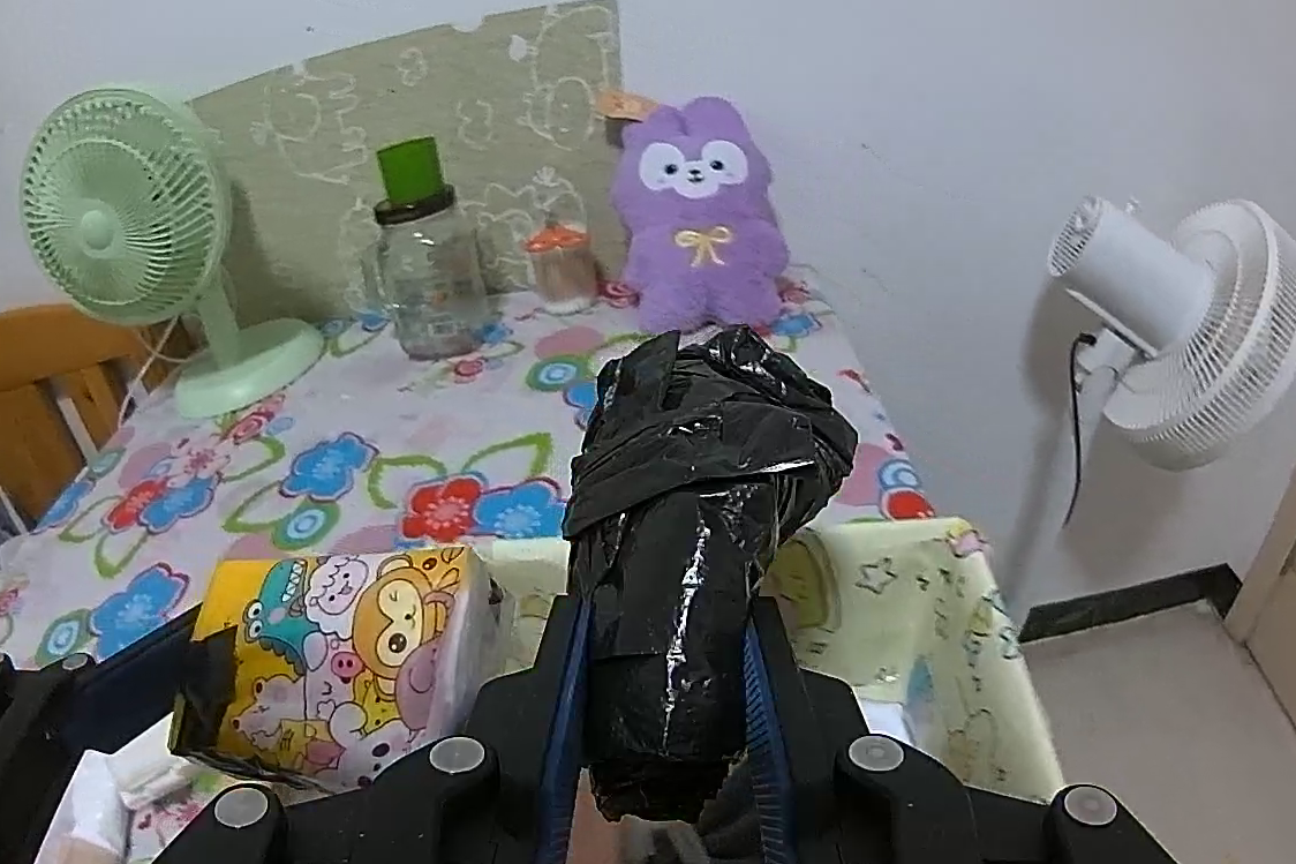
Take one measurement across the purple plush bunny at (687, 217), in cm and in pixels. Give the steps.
Physical span ≈ 12.4 cm
Edges: (627, 227), (771, 205)
Span in pixels = √((771 - 627)² + (227 - 205)²) = 146 px
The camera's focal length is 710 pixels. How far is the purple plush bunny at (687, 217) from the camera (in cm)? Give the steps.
Depth = focal length · physical span / span in pixels = 710 · 12.4 / 146 = 60.3 cm
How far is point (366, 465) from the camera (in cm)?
47.4
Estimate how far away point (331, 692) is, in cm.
11.9
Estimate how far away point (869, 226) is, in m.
0.69
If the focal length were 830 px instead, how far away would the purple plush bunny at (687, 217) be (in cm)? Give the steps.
Depth = focal length · physical span / span in pixels = 830 · 12.4 / 146 = 70.5 cm
